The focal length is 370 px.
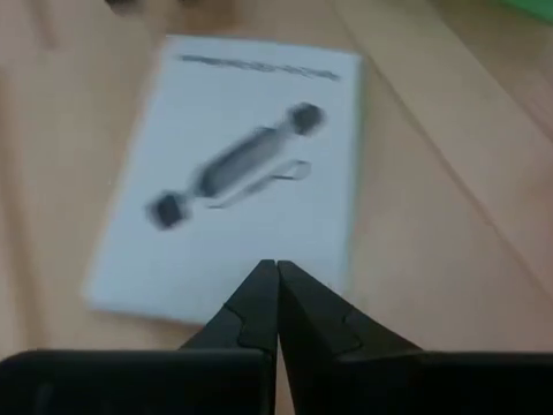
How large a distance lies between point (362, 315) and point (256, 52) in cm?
13.6

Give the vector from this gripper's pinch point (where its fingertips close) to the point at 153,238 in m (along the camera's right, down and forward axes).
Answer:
(-0.045, -0.008, 0.025)

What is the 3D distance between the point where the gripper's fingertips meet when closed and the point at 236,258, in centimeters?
2.7

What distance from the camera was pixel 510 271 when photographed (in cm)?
14.5

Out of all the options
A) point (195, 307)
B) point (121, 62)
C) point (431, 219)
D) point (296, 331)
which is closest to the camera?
point (296, 331)

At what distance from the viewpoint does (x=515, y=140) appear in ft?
0.55

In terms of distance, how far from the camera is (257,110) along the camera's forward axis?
0.16 m

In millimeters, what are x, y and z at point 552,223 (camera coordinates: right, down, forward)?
(105, 6, 153)

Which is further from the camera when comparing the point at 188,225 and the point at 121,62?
the point at 121,62

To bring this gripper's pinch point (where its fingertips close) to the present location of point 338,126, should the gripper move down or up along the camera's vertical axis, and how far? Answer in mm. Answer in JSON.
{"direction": "up", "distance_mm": 52}

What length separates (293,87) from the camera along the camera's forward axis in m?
0.16

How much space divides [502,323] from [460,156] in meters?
0.07

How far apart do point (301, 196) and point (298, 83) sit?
0.05m

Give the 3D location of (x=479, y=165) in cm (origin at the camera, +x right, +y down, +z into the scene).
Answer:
(8.3, -1.7, 16.2)

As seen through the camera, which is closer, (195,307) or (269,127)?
(195,307)

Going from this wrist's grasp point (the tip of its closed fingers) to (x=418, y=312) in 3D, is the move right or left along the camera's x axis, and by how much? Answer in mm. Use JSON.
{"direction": "right", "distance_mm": 50}

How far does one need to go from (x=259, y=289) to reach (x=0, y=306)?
111mm

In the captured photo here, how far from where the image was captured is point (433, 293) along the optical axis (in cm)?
14.0

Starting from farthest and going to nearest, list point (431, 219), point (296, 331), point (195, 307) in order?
point (431, 219)
point (195, 307)
point (296, 331)

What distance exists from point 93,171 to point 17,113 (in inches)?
2.03

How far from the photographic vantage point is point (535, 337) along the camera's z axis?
0.14m

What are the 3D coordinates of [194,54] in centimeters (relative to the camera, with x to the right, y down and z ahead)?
(-3.8, -7.0, 16.9)

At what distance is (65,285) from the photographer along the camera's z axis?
0.439ft

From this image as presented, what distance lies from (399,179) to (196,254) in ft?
0.28

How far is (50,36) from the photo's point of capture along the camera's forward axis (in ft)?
0.59

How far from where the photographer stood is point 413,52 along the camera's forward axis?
0.604 ft

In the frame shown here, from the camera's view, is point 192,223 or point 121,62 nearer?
point 192,223
